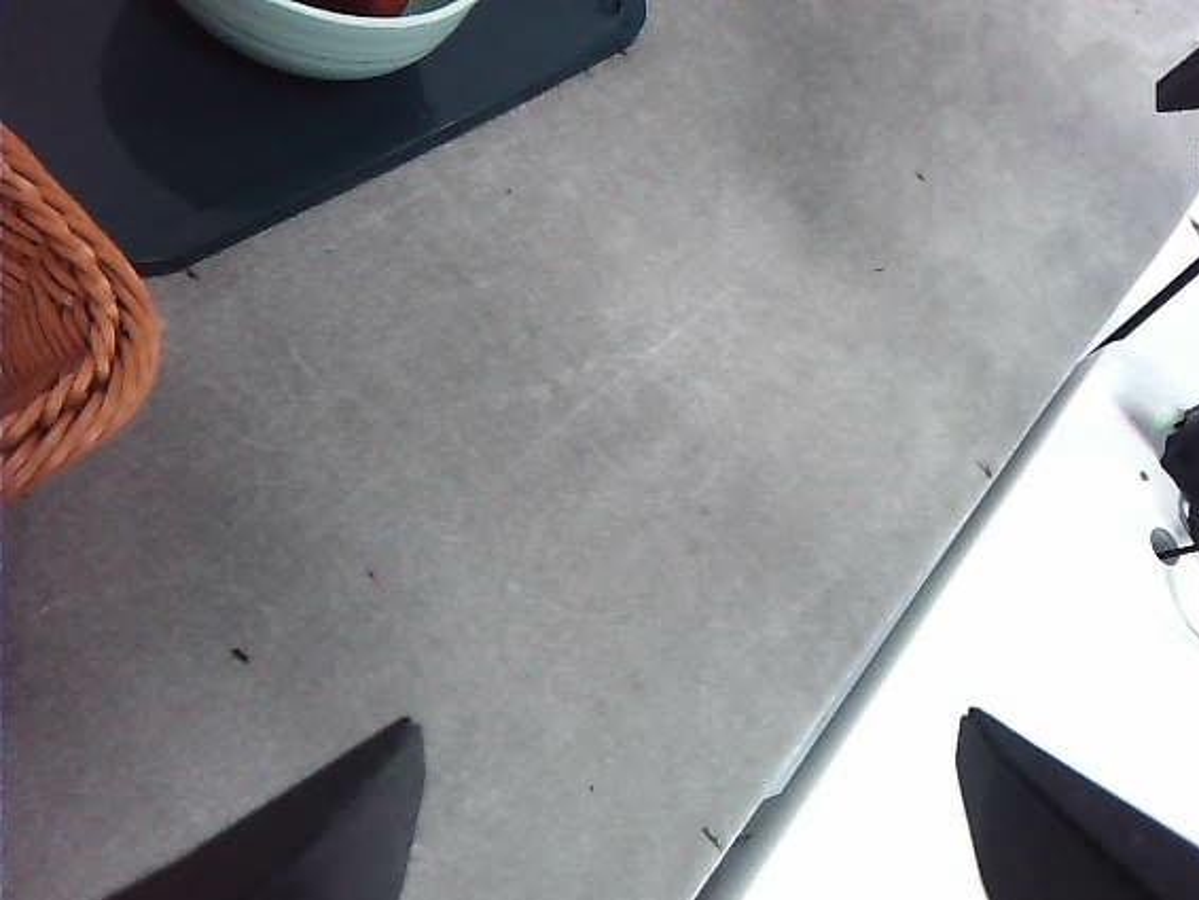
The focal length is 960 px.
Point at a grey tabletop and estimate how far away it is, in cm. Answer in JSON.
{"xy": [615, 490], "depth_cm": 34.8}
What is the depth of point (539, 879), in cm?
29.1
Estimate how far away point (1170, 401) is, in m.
0.52
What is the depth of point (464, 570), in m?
0.31
